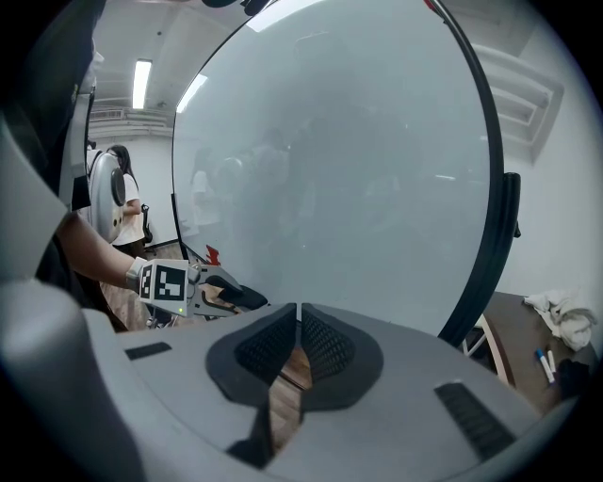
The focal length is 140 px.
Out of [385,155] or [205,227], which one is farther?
[205,227]

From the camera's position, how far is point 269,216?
0.872 ft

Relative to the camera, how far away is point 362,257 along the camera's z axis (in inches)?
7.46

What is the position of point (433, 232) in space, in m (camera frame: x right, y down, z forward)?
(0.153, -0.007, 0.132)

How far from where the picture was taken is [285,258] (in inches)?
10.59

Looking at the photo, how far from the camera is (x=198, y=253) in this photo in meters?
0.591

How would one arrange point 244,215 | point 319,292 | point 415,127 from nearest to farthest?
1. point 415,127
2. point 319,292
3. point 244,215

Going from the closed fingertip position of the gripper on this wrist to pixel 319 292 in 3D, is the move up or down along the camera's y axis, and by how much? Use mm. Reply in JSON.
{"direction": "down", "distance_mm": 44}

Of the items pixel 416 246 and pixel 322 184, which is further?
pixel 322 184

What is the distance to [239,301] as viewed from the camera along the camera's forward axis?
28.9 cm

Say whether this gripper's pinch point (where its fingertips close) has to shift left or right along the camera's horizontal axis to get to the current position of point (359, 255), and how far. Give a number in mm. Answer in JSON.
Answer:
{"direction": "right", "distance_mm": 87}

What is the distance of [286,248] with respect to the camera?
0.857 feet

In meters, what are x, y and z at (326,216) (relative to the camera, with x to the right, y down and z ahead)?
(0.035, -0.032, 0.204)

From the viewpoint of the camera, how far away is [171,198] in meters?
0.690

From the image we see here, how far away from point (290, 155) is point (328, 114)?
84 millimetres

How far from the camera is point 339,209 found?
191 millimetres

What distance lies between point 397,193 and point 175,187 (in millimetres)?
1006

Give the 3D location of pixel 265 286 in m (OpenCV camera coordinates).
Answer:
(-0.090, 0.118, 0.330)

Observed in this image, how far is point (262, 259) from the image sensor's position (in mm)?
309

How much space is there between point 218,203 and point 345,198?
0.356 meters

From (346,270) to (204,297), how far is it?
0.263 metres

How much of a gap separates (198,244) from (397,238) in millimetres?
706

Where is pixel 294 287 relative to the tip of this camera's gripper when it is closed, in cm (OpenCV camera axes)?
(-0.9, 4.6, 16.9)

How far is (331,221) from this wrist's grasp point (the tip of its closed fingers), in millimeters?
132

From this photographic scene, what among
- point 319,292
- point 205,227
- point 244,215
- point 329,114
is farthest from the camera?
point 205,227

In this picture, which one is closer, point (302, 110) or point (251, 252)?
point (302, 110)

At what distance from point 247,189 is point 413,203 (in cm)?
29.2
